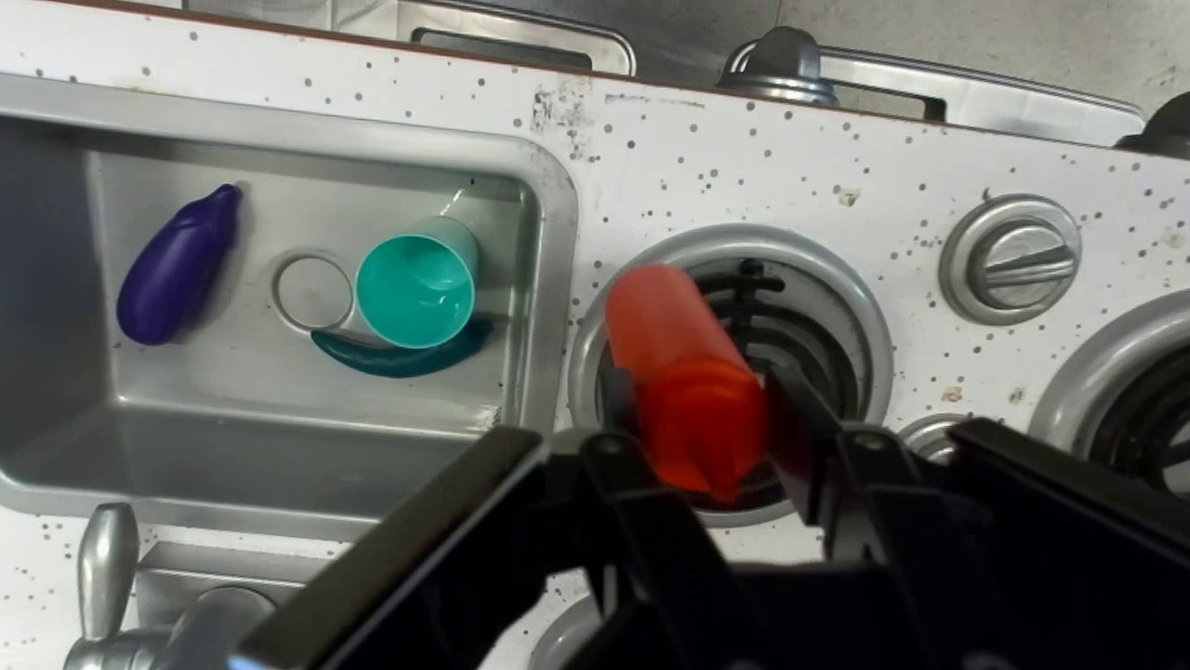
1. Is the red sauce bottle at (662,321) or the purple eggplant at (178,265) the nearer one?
red sauce bottle
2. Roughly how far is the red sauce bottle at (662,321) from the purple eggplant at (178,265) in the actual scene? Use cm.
26.1
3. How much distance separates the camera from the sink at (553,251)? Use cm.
26.8
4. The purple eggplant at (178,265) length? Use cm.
8.1
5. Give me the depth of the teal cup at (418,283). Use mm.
292
